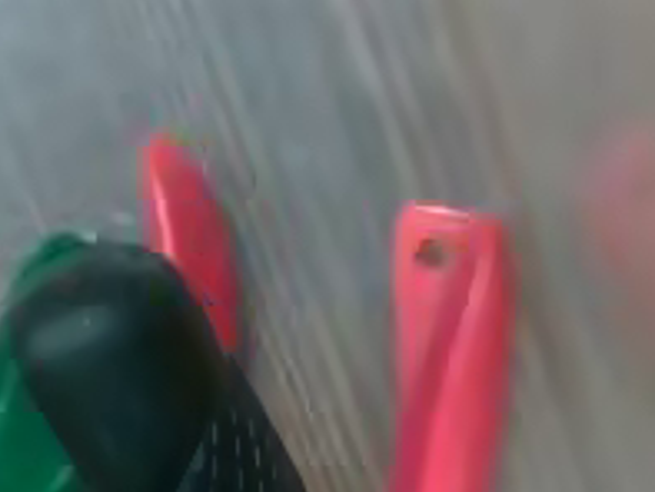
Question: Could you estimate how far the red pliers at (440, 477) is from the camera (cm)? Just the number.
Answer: 13.0

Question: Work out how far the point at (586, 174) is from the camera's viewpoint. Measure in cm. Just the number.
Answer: 14.0

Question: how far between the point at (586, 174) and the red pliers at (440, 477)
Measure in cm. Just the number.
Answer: 4.3

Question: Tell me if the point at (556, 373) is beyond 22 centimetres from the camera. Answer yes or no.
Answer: No.

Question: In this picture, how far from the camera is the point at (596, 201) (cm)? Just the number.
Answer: 14.0

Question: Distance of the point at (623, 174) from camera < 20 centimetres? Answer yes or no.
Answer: Yes.

